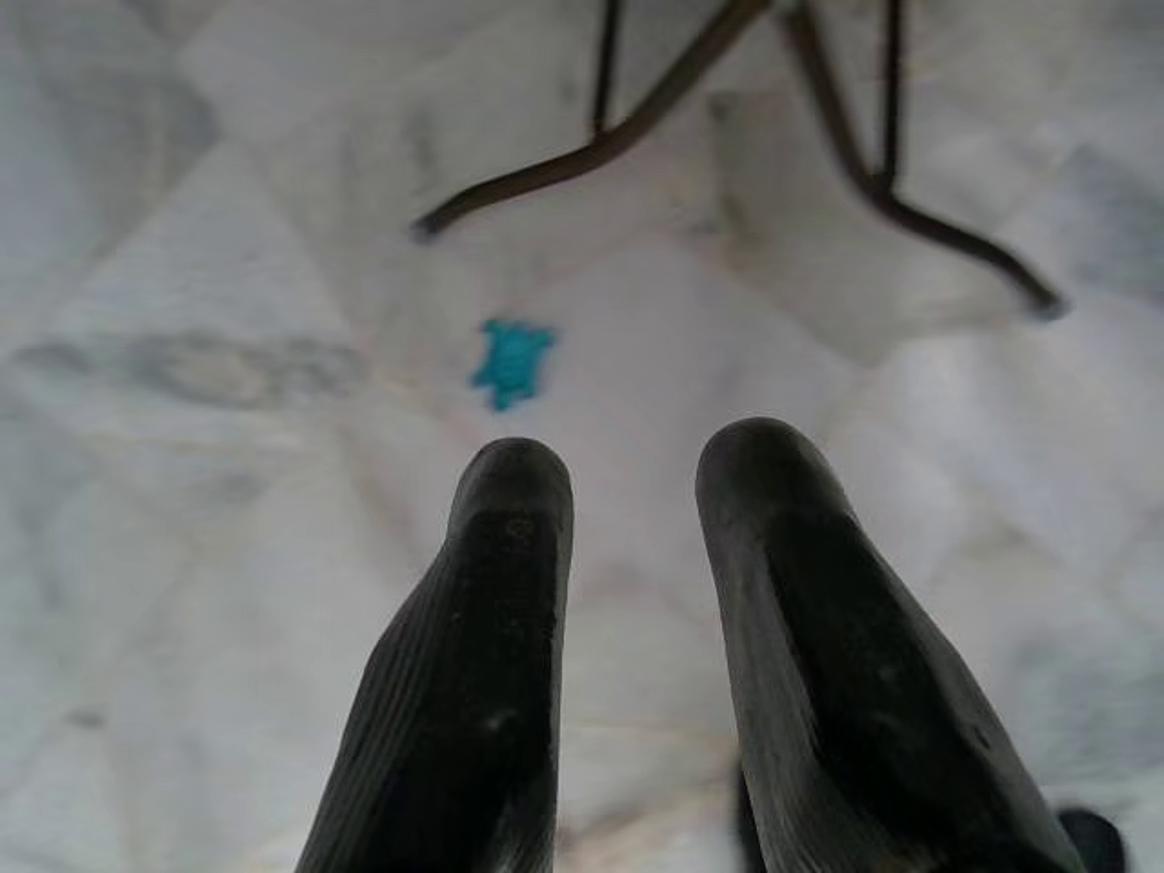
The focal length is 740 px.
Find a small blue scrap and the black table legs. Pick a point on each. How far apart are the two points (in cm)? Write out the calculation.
Small blue scrap: pixel (515, 361), depth ≈ 70.5 cm
Black table legs: pixel (672, 88), depth ≈ 51.4 cm
Difference across the image ≈ 21.4 cm
Depth difference = 70.5 − 51.4 = 19.1 cm
Straight-line distance = √(difference across the image² + depth difference²) = √(21.4² + 19.1²) = 28.7 cm
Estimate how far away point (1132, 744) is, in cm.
61.4
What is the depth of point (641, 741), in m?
0.636
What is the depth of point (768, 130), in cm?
79.9
